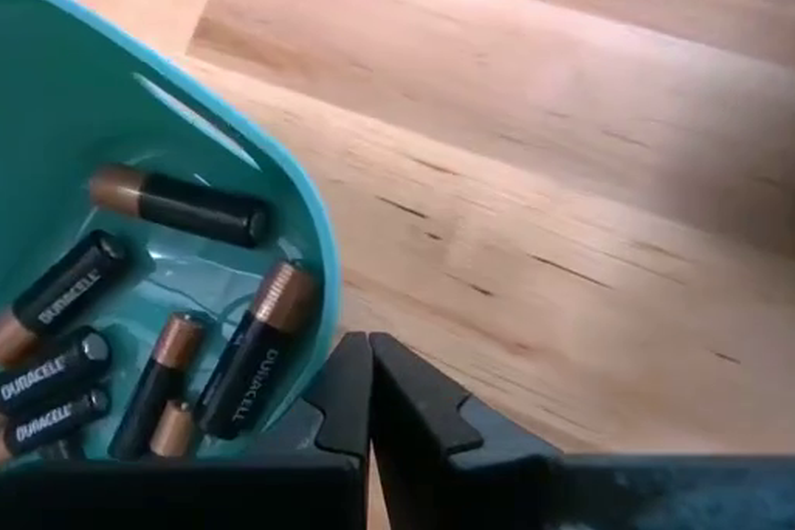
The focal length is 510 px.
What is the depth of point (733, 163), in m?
0.125
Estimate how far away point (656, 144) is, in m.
0.129
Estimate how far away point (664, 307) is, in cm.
12.6
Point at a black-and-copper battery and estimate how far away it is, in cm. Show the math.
Location: (217, 214)
Edges: (173, 227), (184, 183)
Size in the image = sqrt((184 - 173)^2 + (227 - 183)^2) = 45 px
Physical size: about 1.2 cm
Distance = focal length * physical size / size in the image = 510 * 1.2 / 45 = 13.6 cm
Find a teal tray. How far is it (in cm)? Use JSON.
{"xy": [17, 96], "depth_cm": 12.7}
